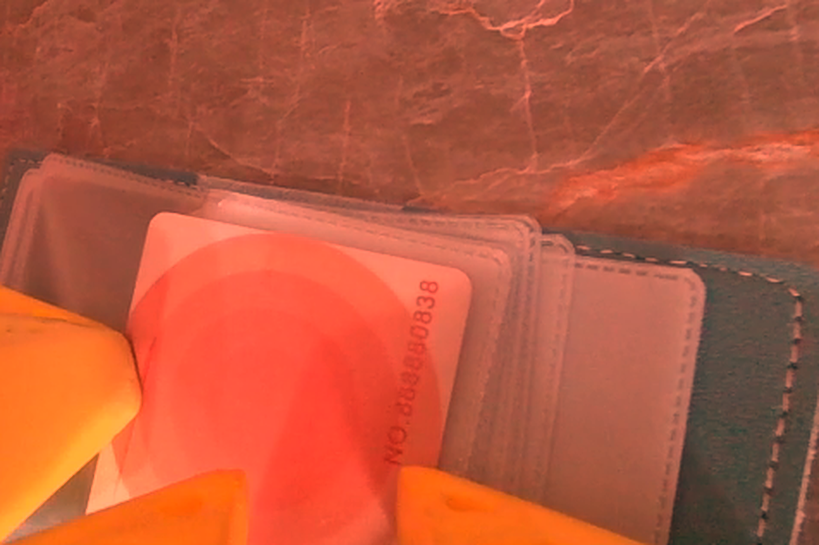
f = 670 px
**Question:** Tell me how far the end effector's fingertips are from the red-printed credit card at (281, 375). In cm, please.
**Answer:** 2.2

